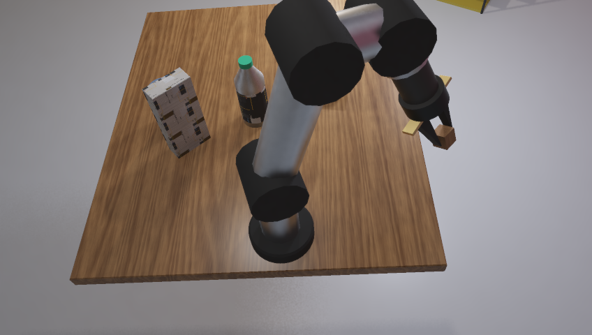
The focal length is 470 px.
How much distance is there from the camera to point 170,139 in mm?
1025

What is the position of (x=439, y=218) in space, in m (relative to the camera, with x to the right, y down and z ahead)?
(0.540, 0.190, 1.773)

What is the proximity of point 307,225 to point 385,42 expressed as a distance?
413 millimetres

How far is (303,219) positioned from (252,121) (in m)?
0.300

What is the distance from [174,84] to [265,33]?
0.385 meters

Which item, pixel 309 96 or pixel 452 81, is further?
pixel 452 81

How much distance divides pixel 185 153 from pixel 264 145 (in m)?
0.439

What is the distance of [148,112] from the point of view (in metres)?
1.178

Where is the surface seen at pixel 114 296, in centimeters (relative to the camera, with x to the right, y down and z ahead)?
(-64.9, 46.0, 168.1)

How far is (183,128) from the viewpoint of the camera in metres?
1.034

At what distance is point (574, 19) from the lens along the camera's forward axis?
238.3 cm

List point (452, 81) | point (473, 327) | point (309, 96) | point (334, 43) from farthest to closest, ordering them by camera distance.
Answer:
point (452, 81) → point (473, 327) → point (309, 96) → point (334, 43)

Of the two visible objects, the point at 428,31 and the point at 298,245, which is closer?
the point at 428,31

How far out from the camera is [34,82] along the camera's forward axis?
7.860ft

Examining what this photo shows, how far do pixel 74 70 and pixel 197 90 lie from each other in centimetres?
154.0

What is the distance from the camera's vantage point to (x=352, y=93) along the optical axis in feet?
3.820

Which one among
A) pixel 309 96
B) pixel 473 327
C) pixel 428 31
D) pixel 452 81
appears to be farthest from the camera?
pixel 452 81

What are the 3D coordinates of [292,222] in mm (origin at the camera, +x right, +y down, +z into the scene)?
(-7, 101, 857)

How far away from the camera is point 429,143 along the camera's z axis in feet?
6.511

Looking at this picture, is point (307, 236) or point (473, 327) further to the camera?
point (473, 327)

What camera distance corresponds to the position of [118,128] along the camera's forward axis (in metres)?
1.153

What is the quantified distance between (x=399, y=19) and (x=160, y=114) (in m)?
0.550

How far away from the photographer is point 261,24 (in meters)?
1.353
